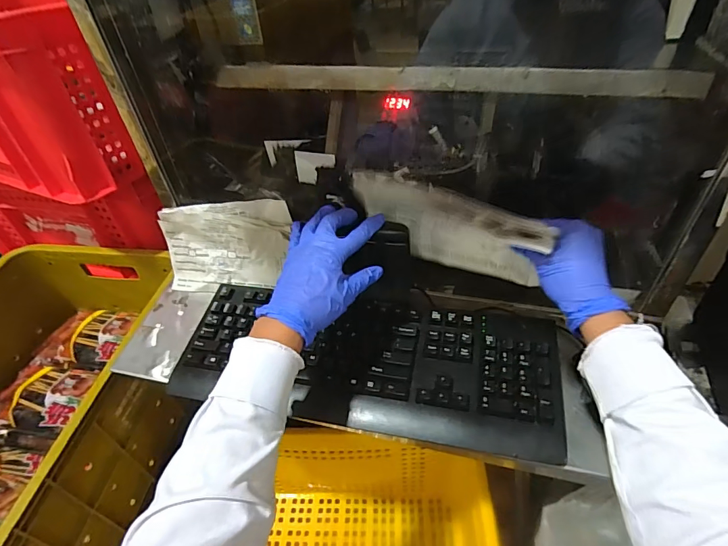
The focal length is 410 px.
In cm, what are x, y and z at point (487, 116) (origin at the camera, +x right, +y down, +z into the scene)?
(21.6, -27.3, 72.3)

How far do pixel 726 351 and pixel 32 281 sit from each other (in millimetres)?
1100

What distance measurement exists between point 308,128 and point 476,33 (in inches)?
16.81

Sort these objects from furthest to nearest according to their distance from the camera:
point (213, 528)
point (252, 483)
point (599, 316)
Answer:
point (599, 316) → point (252, 483) → point (213, 528)

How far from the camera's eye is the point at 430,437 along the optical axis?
0.435m

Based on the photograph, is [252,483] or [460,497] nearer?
[252,483]

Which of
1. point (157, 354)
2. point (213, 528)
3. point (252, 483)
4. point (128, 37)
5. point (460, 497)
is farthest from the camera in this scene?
point (460, 497)

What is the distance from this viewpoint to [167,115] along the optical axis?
0.566 m

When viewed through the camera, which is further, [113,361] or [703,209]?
[113,361]

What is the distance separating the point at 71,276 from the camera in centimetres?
82.4

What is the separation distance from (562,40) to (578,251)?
20.67 inches

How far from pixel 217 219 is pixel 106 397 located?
0.291 meters

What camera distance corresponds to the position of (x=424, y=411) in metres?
0.447

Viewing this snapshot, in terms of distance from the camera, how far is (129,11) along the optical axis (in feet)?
1.571

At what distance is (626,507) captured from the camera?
316 millimetres

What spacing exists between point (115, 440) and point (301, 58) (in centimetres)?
167.9

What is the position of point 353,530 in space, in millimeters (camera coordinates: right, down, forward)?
(-22, 533, 859)

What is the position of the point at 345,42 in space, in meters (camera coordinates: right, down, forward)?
(-0.082, -1.040, 1.869)

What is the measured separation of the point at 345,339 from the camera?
1.662 ft

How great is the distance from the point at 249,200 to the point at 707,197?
1.686 feet

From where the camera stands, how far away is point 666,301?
1.594 feet

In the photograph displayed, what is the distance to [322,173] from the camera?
503 mm

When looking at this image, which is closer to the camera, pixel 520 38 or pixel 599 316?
pixel 599 316
